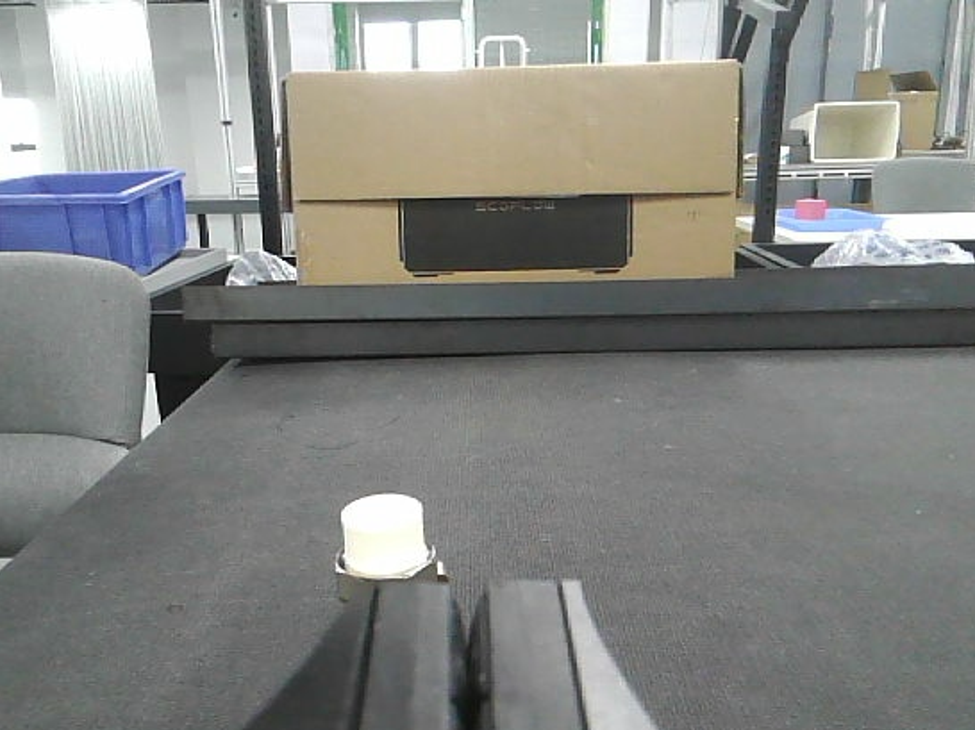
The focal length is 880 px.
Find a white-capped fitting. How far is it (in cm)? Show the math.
Position in the image: (386, 538)
Opposite edges: (341, 536), (425, 536)
Apparent size = 425 - 341 = 84 px
Real size ≈ 3.3 cm
Distance from the camera = focal length · real size / apparent size = 880 · 3.3 / 84 = 34.6 cm
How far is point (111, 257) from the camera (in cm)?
143.9
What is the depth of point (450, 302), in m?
0.88
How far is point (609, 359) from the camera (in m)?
0.88
